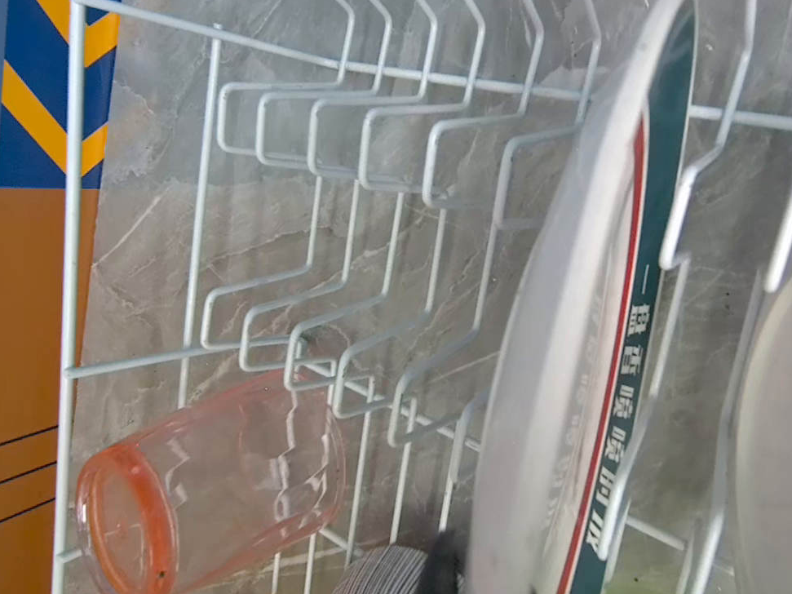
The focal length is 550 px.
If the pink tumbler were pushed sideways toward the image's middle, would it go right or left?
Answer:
Right.
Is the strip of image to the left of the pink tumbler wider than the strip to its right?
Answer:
No.
